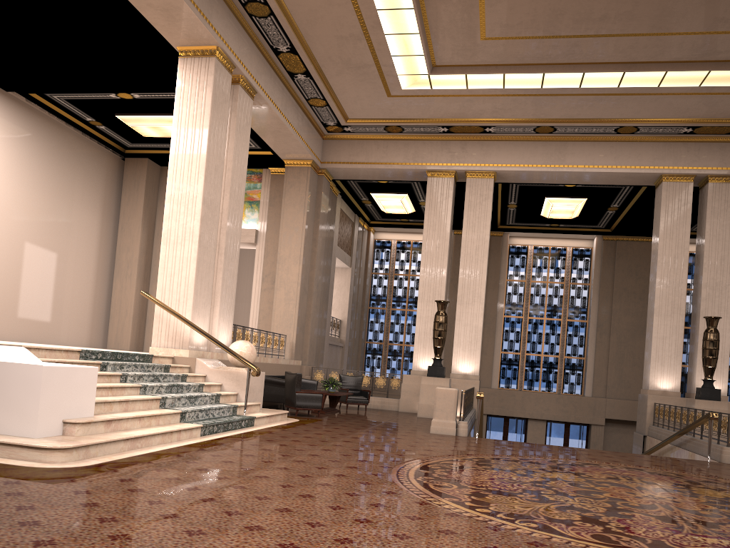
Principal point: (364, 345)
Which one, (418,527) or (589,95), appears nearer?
(418,527)

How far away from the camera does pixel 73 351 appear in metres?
8.19

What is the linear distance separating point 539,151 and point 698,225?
437 centimetres

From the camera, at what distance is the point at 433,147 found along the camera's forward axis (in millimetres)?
16404

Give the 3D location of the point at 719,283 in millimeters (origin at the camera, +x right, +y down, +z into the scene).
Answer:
(8473, -1493, 15005)

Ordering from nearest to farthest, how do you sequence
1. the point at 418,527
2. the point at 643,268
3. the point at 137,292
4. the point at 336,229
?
the point at 418,527 → the point at 137,292 → the point at 336,229 → the point at 643,268

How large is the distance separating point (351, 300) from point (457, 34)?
37.4ft

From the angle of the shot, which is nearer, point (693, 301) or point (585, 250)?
point (693, 301)

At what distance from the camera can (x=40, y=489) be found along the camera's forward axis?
4389 millimetres

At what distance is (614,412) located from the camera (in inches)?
839

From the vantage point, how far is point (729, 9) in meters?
10.4

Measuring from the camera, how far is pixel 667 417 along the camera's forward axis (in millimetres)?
13737

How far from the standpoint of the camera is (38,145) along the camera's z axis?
14648 millimetres

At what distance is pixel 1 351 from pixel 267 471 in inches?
117

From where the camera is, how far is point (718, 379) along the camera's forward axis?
48.9 feet

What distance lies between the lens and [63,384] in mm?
5986

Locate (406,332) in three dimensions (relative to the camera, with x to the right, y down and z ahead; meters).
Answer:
(1.59, -0.51, 23.90)

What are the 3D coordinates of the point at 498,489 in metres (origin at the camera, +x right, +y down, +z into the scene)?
(1.26, 1.35, 5.92)

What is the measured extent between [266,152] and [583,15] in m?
8.58

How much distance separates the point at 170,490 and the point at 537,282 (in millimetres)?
20191

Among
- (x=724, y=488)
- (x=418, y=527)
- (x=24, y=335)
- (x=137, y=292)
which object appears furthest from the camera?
(x=137, y=292)

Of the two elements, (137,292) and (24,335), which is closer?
(24,335)

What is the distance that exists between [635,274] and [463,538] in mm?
20092
